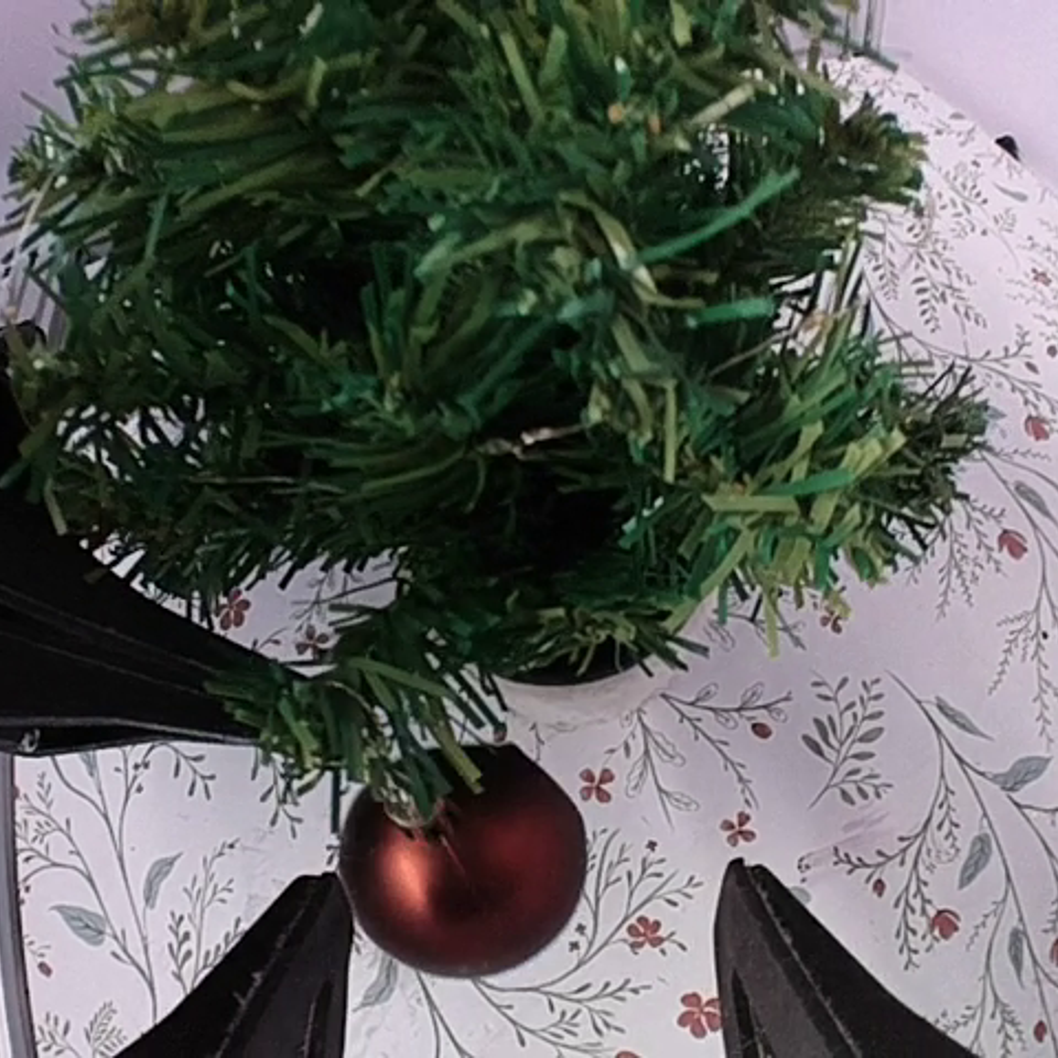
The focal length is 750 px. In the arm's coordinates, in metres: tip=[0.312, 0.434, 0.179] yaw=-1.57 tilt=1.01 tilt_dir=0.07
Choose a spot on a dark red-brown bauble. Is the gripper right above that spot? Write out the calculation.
Dark red-brown bauble: pixel (463, 893)
Where the gripper would land: (551, 918)
Offset right in the picture ≈ -0.014 m
Offset up in the picture ≈ 0.004 m
Picture right, in the arm's axes = (cos(yaw), sin(yaw)) = (cos(-1.57), sin(-1.57)) = (0.001, -1.000)
Picture up, in the arm's axes = (-sin(yaw), cos(yaw)) = (1.000, 0.001)
Move = offset right * picture right + offset up * picture up = -0.014 * (0.001, -1.000) + 0.004 * (1.000, 0.001) = (0.004, 0.014) m
Target = tip + move = (0.312, 0.434) + (0.004, 0.014) = (0.316, 0.448) m
Distance to move = sqrt(0.004^2 + 0.014^2) = 0.015 m
Lined up (within 0.02 m)? 0.015 < 0.02, so yes
